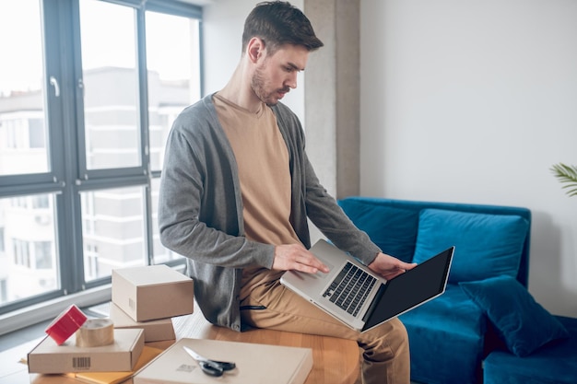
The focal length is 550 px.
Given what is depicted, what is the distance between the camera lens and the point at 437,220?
326 centimetres

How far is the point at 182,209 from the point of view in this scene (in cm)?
146

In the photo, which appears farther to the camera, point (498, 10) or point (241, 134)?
point (498, 10)

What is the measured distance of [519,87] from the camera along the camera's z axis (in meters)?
3.36

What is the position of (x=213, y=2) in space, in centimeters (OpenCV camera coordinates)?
(-62, -157, 456)

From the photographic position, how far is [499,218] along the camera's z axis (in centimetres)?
309

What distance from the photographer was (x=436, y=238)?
3.20m

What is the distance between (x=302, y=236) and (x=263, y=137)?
37 centimetres

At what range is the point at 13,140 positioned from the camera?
345 centimetres

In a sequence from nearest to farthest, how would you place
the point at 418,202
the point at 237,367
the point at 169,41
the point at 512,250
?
the point at 237,367 < the point at 512,250 < the point at 418,202 < the point at 169,41

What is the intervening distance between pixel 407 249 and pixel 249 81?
2.02m

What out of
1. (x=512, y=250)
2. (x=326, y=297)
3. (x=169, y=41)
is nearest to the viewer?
(x=326, y=297)

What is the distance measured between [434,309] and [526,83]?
5.04 ft

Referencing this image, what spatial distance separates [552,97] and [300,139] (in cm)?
209

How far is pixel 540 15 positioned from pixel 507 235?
52.7 inches

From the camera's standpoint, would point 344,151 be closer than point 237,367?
No

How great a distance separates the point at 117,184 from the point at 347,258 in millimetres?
2756

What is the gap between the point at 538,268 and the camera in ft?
10.9

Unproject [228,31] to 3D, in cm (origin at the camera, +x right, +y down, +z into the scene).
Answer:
(-50, -132, 453)

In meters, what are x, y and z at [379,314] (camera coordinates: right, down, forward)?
(0.23, 0.32, 1.43)

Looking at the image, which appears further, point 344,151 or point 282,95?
point 344,151

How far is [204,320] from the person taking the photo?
169 centimetres

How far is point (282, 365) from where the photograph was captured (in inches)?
47.7
